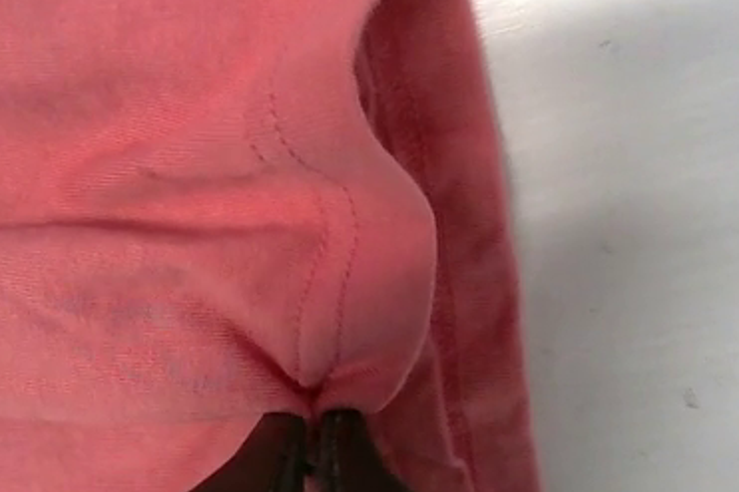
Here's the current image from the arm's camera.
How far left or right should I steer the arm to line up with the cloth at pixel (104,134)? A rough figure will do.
left: 4 centimetres

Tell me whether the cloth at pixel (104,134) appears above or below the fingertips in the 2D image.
above

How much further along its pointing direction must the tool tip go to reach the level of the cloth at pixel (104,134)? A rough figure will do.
4 centimetres

